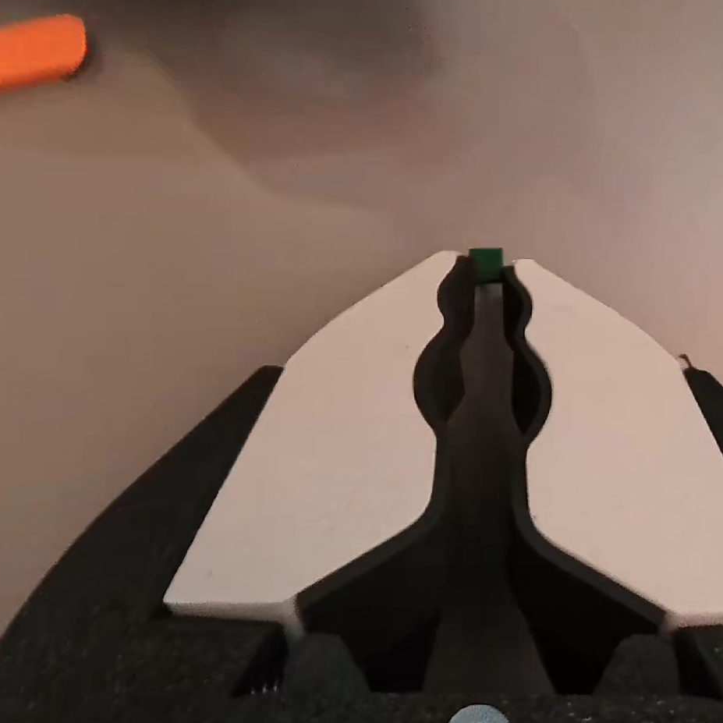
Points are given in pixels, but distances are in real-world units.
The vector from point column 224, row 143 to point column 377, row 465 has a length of 0.119 m.
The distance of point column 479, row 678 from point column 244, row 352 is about 0.091 m.
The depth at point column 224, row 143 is 0.170 m.
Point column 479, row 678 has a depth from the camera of 0.139 m.
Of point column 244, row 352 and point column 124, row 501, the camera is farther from point column 244, row 352.
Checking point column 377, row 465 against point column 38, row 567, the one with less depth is point column 377, row 465.
